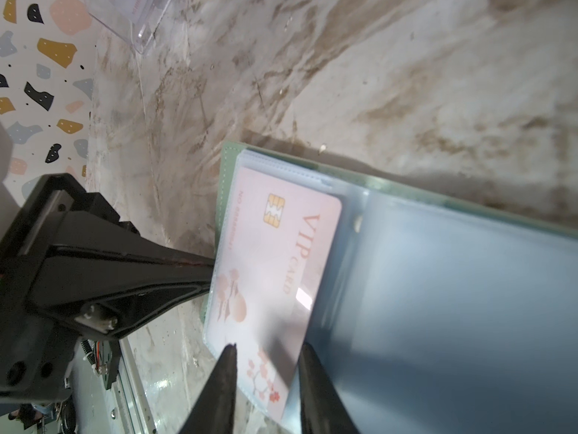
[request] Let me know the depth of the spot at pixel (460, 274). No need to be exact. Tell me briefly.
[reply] Looking through the camera, the spot at pixel (460, 274) is about 7cm away.
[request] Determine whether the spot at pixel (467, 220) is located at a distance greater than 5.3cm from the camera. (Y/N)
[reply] Y
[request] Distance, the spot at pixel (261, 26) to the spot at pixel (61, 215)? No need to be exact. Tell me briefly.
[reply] The spot at pixel (261, 26) and the spot at pixel (61, 215) sit about 13cm from each other.
